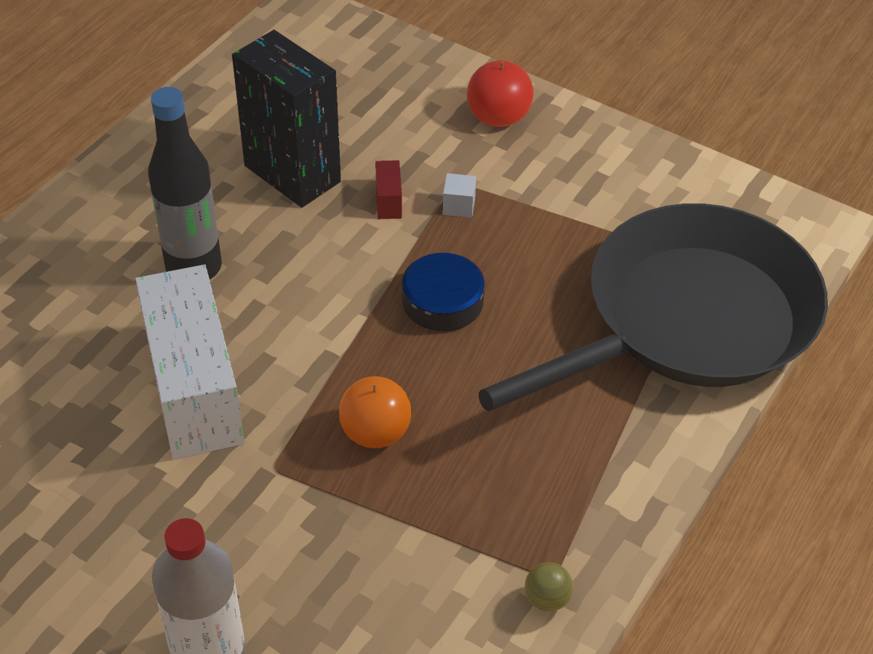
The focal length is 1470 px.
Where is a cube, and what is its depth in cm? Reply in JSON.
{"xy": [459, 195], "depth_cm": 159.0}
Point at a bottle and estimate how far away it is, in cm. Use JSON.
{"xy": [197, 594], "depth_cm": 114.5}
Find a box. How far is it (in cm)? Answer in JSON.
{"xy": [288, 117], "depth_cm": 153.1}
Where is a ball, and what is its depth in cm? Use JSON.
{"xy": [548, 586], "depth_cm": 126.7}
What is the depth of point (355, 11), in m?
1.85
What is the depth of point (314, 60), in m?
1.54
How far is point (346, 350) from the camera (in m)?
1.49
